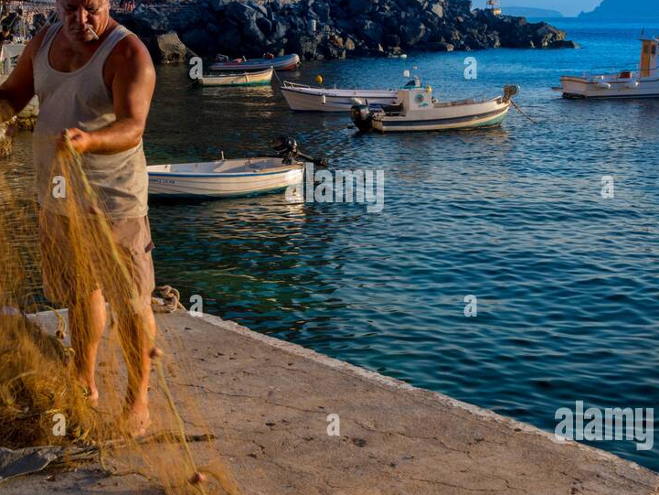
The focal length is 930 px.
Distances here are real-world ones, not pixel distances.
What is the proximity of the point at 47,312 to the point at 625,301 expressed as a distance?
9.47 meters

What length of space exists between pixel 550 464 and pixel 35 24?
78.7 meters

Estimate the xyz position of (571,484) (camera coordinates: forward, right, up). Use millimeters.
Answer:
(4818, 1248, -1219)

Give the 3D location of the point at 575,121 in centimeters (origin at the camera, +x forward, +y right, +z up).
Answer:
(4284, 1134, 582)

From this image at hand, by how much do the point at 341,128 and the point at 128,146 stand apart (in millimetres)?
34239

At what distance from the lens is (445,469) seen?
490cm

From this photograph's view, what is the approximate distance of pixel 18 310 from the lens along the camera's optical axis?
16.7 feet

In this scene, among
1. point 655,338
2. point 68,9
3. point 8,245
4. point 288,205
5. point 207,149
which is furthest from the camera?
point 207,149

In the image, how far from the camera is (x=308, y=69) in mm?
75813

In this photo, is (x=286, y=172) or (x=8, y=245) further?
(x=286, y=172)

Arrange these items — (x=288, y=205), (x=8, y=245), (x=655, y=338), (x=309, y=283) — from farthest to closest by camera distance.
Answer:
1. (x=288, y=205)
2. (x=309, y=283)
3. (x=655, y=338)
4. (x=8, y=245)

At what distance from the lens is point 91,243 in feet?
15.3

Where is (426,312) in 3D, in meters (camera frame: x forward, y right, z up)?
(13.53, 1.41, -0.94)

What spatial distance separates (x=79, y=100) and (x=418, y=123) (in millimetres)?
32159

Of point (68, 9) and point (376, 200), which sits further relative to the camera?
point (376, 200)

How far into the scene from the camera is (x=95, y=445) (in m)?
4.82

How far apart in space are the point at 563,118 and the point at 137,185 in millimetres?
41452

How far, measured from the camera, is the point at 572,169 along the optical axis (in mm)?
28639

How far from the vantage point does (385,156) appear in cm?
3111

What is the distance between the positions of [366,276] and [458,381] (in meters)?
5.02

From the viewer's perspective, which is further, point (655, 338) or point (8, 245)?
point (655, 338)

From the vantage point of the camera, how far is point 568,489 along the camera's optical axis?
187 inches

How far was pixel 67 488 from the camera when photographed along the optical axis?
4439mm
